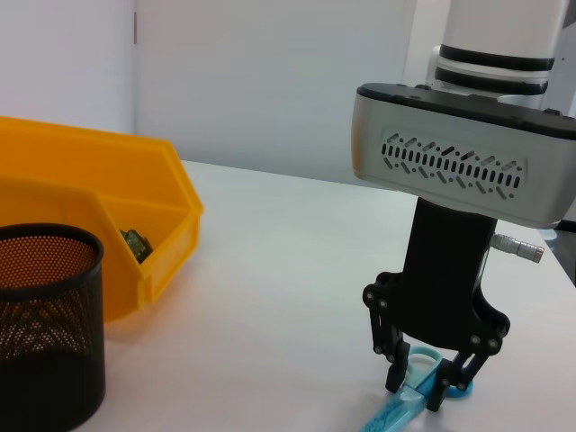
Q1. Can you tell me whether point (57, 62) or the scissors located at (405, 408) is closer to the camera?
A1. scissors located at (405, 408)

Q2. distance camera point (390, 263)
Give it in millimetres.
A2. 577

Q3. Point (208, 94) — depth? Give it in millimetres.
A3. 829

Q4. Camera distance of point (393, 66)? Give it in millimetres.
A4. 782

Q5. Range to point (560, 103)? Give it in millimetres.
A5. 1923

Q6. Say whether point (420, 241) is located less than 610 millimeters from the camera that shot this.
A6. yes

Q7. Does point (247, 340) sit beyond the 600 millimeters mark from the camera?
A7. no

